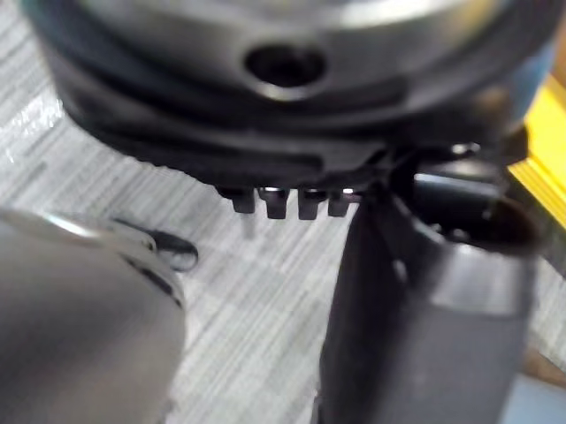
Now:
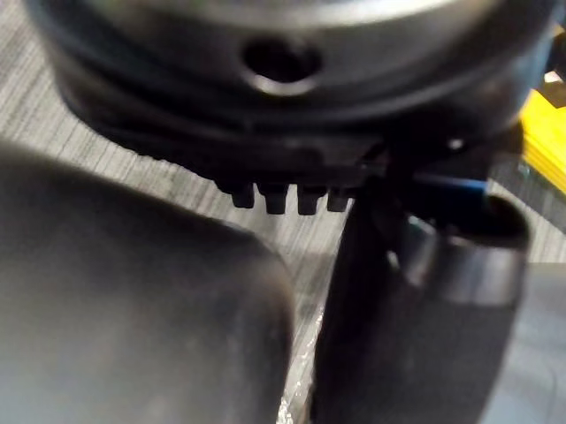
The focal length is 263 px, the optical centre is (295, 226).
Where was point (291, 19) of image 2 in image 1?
moved
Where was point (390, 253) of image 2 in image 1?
on the gripper
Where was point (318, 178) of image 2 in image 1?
on the gripper
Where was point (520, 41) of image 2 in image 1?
on the gripper
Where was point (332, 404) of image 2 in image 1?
on the gripper
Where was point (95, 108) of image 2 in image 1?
on the gripper
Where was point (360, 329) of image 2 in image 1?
on the gripper
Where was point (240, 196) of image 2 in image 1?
on the gripper
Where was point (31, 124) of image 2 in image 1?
hidden
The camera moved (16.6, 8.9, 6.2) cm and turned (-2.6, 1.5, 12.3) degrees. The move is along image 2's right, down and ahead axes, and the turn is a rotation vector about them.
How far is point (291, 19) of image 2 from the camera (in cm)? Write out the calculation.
In image 1: it moved, so can't triangulate
Depth ≈ 3.5 cm
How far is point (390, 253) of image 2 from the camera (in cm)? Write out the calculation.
In image 1: it moves with the camera, so can't triangulate
Depth ≈ 5.0 cm
